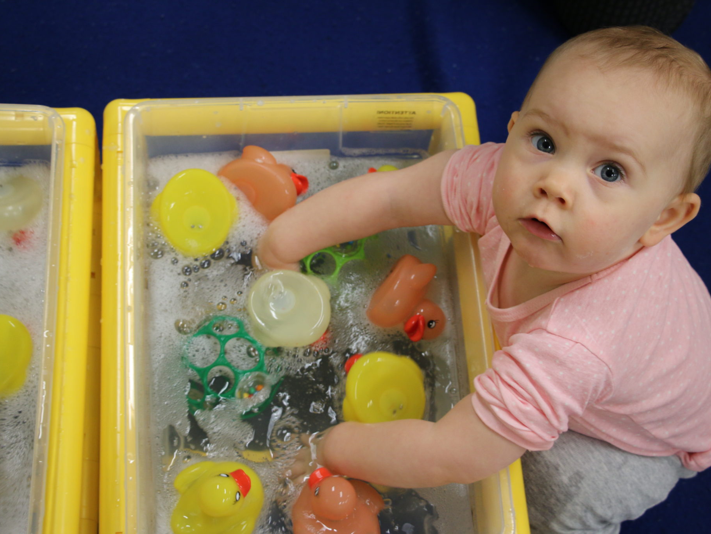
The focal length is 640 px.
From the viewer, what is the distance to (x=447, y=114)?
0.77 meters

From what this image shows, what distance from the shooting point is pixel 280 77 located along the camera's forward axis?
3.57 ft

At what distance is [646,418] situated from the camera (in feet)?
1.96

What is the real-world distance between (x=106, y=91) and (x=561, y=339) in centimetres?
85

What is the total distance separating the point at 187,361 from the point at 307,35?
69cm

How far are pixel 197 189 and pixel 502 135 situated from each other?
0.58 meters

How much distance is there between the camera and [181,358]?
68cm

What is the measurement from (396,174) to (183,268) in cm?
26

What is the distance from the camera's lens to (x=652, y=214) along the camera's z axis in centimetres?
47

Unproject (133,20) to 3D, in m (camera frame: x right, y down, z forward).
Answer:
(-0.38, -0.42, 1.10)

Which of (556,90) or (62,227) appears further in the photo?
(62,227)

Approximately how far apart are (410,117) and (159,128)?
30 centimetres

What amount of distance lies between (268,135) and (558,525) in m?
0.55

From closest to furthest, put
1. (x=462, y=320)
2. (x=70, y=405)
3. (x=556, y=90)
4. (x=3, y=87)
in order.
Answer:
(x=556, y=90)
(x=70, y=405)
(x=462, y=320)
(x=3, y=87)

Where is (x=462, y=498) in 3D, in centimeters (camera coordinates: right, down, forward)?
(11, 24, 65)

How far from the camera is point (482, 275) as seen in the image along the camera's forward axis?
68 centimetres

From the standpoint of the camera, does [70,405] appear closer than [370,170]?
Yes

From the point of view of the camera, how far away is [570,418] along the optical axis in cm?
65

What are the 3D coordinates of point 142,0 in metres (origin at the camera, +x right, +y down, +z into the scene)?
(-0.37, -0.47, 1.11)

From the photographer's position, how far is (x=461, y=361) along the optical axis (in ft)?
2.30

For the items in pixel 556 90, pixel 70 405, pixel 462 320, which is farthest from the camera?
pixel 462 320

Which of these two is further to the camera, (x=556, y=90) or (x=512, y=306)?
(x=512, y=306)

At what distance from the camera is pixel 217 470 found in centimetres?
62
